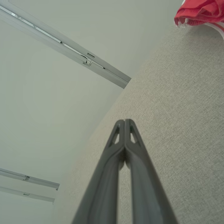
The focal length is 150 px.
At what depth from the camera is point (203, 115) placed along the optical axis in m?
0.190

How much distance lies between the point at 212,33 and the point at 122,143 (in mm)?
259

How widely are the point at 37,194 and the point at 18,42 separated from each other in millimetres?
1046

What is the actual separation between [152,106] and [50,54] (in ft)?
2.037

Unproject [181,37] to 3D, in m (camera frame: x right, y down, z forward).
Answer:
(0.144, -0.154, 0.310)

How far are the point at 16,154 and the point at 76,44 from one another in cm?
85.5

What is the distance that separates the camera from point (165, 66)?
1.035ft

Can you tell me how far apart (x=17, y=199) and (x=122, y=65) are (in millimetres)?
1121

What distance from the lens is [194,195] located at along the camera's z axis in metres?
0.165

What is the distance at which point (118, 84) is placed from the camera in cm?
81.8

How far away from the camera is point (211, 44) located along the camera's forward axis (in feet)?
0.737

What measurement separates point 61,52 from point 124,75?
32.4 cm

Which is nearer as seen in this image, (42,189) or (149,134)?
(149,134)

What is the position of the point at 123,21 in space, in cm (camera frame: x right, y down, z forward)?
(5.0, -39.3, 66.3)

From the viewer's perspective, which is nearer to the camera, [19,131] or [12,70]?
[12,70]

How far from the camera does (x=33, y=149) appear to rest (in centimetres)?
105.6

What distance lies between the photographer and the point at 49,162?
1.136 metres

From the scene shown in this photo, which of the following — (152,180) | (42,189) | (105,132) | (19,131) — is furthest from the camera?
(42,189)

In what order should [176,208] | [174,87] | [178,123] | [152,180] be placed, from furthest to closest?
[174,87]
[178,123]
[176,208]
[152,180]

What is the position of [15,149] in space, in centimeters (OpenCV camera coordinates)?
(-64.4, 24.7, 104.4)

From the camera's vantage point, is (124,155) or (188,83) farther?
(188,83)

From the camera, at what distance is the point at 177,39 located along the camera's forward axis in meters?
0.321

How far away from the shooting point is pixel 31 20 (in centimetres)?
64.9
